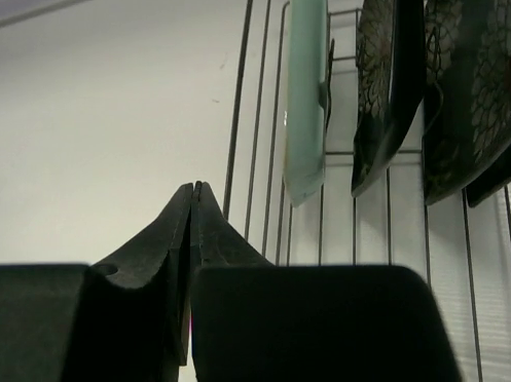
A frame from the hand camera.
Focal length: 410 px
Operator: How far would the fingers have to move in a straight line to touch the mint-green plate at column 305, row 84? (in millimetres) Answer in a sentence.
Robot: The mint-green plate at column 305, row 84 is located 174 millimetres from the end effector's fingertips.
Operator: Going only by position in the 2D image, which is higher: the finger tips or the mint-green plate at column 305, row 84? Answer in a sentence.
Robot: In the 2D image, the mint-green plate at column 305, row 84 appears higher than the finger tips.
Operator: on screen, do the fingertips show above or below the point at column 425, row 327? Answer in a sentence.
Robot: In the image, the fingertips are above the point at column 425, row 327.
